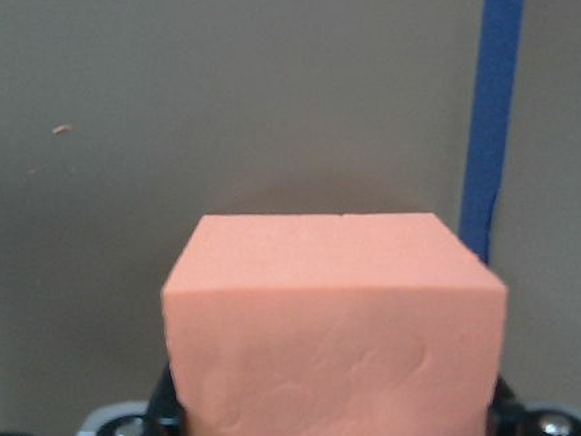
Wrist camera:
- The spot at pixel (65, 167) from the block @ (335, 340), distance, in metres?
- About 0.095 metres
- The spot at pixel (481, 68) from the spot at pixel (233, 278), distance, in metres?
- About 0.091 metres
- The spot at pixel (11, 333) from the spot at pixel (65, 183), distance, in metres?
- About 0.048 metres
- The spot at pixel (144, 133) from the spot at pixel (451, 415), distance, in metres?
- About 0.103 metres
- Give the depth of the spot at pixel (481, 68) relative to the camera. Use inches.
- About 6.4 inches
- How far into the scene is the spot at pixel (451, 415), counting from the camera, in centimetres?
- About 11.8 centimetres
